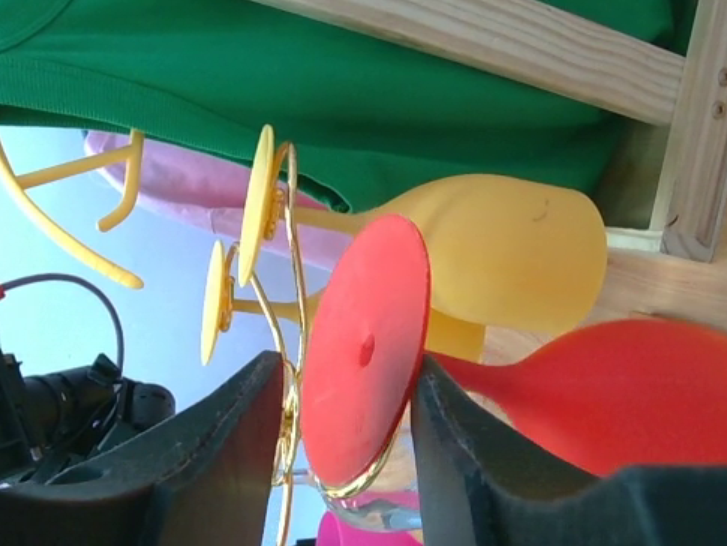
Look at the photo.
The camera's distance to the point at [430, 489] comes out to 0.098 m.
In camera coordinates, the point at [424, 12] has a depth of 0.345 m.
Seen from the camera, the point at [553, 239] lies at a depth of 0.277 m.
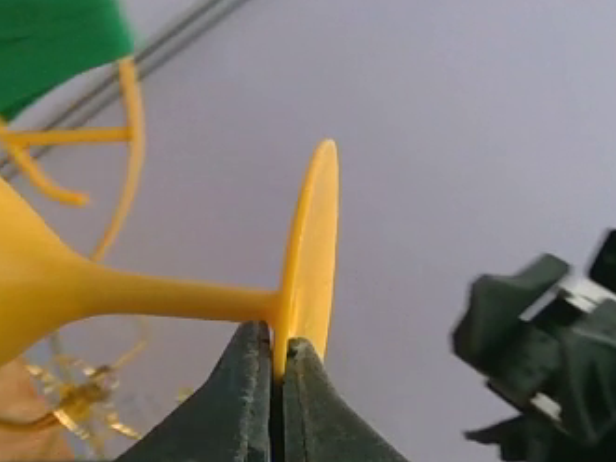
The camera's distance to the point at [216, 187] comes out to 0.934 m.
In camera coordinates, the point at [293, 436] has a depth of 0.090 m.
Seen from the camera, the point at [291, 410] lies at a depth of 0.099 m.
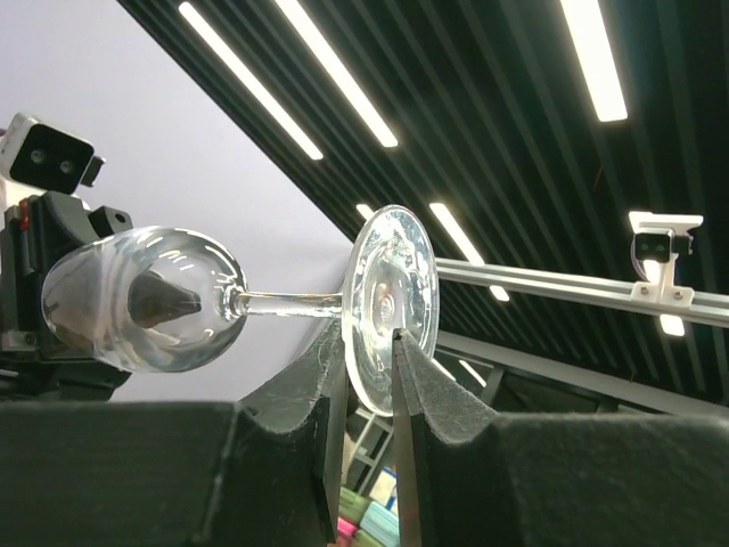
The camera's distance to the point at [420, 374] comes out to 0.098 m.
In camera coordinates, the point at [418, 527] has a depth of 0.066 m.
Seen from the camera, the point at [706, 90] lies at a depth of 1.505 m.
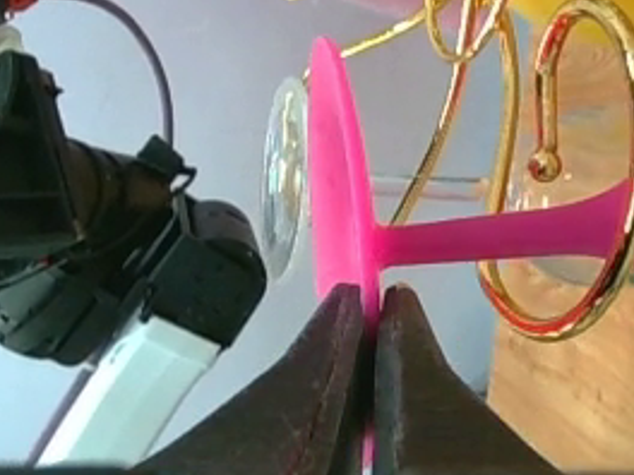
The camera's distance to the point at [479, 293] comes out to 1.028 m.
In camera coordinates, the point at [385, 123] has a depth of 0.972 m.
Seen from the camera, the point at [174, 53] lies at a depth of 0.918 m.
